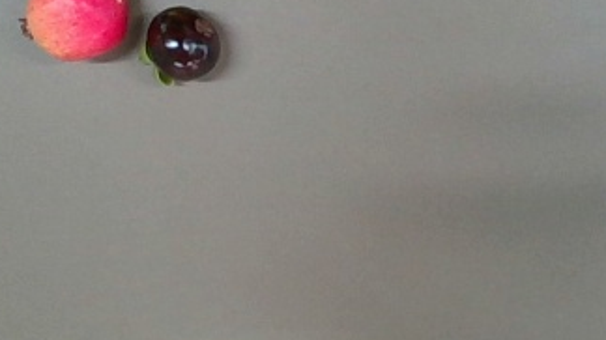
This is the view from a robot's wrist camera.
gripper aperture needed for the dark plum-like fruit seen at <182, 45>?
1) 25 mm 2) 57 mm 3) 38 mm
2) 57 mm
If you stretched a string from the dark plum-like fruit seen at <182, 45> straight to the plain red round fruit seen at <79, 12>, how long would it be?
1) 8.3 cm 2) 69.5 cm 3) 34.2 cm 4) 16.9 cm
1) 8.3 cm
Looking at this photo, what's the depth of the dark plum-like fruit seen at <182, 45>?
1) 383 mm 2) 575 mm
2) 575 mm
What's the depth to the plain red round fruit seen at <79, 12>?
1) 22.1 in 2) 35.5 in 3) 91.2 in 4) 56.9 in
1) 22.1 in
